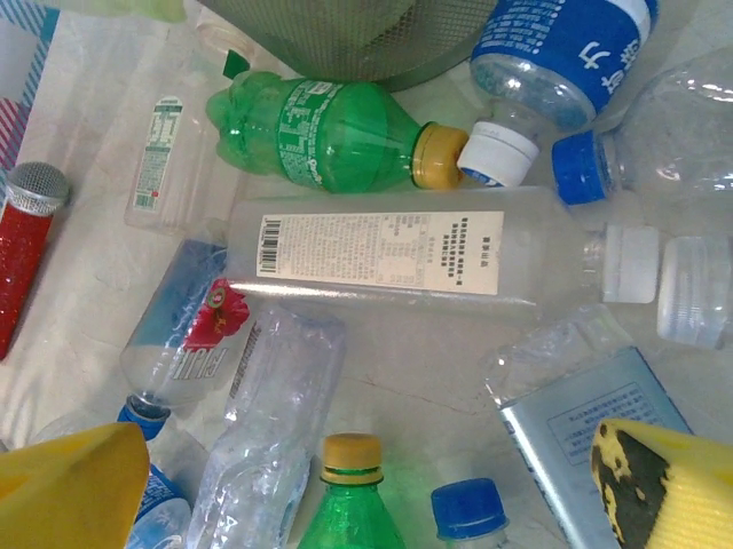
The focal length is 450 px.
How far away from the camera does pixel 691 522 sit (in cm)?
6.6

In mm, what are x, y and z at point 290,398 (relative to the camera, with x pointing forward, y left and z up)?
(242, 38, -66)

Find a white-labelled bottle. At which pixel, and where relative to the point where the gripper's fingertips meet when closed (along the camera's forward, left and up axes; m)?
[424,257], offset (0.100, -0.025, 0.043)

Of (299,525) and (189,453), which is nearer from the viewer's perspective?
(299,525)

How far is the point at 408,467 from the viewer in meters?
0.246

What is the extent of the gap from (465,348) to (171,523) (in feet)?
0.765

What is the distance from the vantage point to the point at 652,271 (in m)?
0.168

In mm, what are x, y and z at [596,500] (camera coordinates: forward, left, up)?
(151, -79, -76)

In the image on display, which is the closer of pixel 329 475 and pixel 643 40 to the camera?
pixel 643 40

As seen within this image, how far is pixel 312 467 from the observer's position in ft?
0.887

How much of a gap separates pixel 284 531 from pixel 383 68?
26.1 cm

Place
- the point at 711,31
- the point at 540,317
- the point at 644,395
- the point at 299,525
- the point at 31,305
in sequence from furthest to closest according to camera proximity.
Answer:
1. the point at 31,305
2. the point at 299,525
3. the point at 711,31
4. the point at 540,317
5. the point at 644,395

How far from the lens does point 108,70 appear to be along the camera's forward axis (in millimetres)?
447

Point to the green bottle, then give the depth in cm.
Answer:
(332,132), 22.1 cm

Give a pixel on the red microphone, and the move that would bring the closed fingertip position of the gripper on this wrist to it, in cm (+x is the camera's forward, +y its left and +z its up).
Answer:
(22, 252), offset (34.8, 33.7, 5.9)

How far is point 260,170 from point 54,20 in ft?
1.723

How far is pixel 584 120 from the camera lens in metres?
0.192

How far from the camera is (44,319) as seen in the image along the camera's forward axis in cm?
45.1

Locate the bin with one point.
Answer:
[344,34]

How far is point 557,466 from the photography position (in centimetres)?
15.8

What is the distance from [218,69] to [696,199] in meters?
0.286
